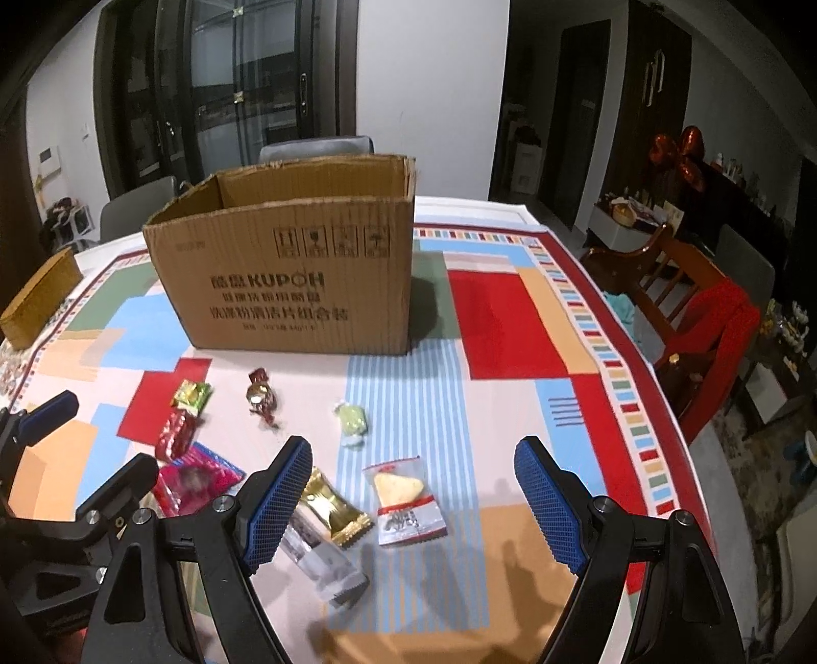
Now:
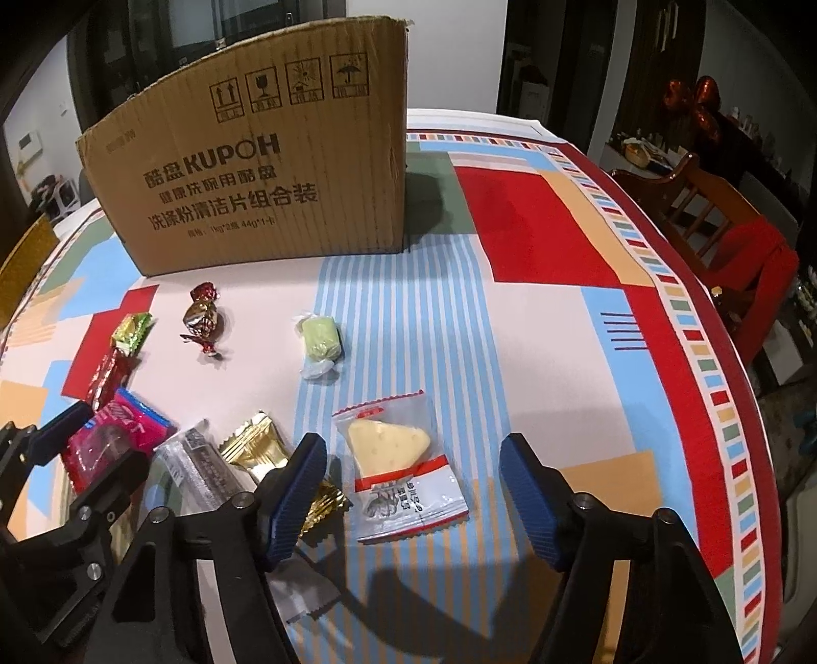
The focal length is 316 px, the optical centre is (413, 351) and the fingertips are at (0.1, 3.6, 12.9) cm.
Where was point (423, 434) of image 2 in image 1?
[419, 482]
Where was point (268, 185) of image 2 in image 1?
[313, 305]
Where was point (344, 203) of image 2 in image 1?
[367, 323]
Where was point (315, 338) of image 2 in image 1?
[349, 420]
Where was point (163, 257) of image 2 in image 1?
[217, 338]
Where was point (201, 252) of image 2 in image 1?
[252, 340]
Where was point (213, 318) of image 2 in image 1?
[271, 398]
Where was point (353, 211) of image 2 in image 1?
[373, 329]
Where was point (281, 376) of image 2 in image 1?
[325, 443]
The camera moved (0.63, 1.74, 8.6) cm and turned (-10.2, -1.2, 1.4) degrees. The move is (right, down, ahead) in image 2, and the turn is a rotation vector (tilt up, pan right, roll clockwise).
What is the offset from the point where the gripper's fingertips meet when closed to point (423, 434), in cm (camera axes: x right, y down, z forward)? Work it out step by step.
Same point in image 1: (419, 482)
Lens distortion: too large to triangulate
Depth ≈ 12.5 cm
Right of the camera = (x − centre x) × depth ÷ focal length = (423 − 413) × 12.5 ÷ 316 = 0.4 cm
Down from the camera = (y − centre y) × depth ÷ focal length = (434 − 351) × 12.5 ÷ 316 = 3.3 cm
From the fingertips = (right, down, depth) − fingertips = (0.4, 3.3, 12.5) − (0.1, 3.6, 12.9) = (0.3, -0.3, -0.4) cm
Would the fingertips close on that exact spot? yes
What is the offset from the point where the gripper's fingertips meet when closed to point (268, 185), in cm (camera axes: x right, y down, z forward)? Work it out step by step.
Same point in image 1: (313, 305)
Lens distortion: too large to triangulate
Depth ≈ 14.7 cm
Right of the camera ≈ -8.2 cm
Down from the camera ≈ -9.4 cm
From the fingertips = (right, down, depth) − fingertips = (-8.2, -9.4, 14.7) − (0.1, 3.6, 12.9) = (-8.3, -13.0, 1.8) cm
Would the fingertips close on that exact spot? no
